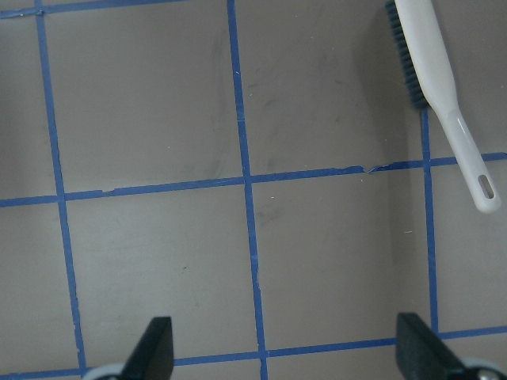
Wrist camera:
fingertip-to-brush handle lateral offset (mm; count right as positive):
+239
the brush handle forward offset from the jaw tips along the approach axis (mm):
250
